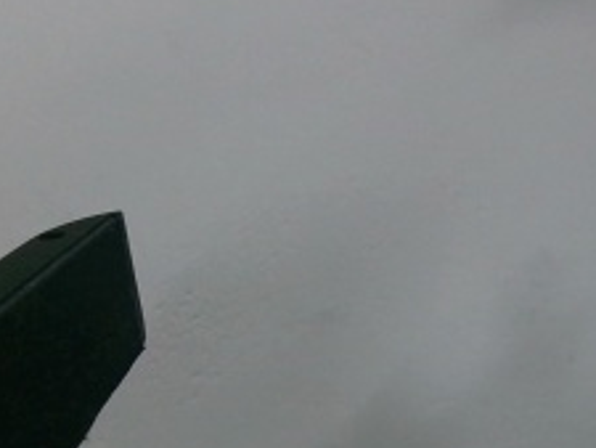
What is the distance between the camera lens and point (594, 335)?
141 mm

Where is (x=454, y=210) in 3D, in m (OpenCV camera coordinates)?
(0.049, -0.004, 0.176)

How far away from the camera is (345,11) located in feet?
0.84

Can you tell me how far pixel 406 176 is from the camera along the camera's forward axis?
0.19 metres

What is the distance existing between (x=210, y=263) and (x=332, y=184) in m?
0.05

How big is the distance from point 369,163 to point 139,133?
0.09 m

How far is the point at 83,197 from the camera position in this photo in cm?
21.0

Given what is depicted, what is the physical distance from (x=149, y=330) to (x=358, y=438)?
6.9cm

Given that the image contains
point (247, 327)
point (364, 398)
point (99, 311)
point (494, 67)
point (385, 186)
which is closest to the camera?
point (99, 311)

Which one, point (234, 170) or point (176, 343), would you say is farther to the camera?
point (234, 170)

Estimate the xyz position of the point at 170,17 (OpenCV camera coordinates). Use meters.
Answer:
(-0.057, -0.095, 0.277)

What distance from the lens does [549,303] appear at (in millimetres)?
149

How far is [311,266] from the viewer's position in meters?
0.17

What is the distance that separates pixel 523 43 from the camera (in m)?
0.22

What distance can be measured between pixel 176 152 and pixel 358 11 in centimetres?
10.5

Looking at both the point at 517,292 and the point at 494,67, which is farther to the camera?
the point at 494,67

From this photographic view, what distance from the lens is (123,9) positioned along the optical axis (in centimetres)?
28.9

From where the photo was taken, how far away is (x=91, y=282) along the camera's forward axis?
0.283 ft

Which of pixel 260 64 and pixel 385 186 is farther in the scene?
pixel 260 64

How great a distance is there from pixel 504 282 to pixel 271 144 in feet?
0.32

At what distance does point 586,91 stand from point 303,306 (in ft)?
0.43

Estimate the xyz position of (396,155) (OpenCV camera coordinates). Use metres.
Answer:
(0.034, -0.024, 0.195)

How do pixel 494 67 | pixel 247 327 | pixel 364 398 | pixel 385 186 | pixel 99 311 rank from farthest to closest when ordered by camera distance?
pixel 494 67, pixel 385 186, pixel 247 327, pixel 364 398, pixel 99 311
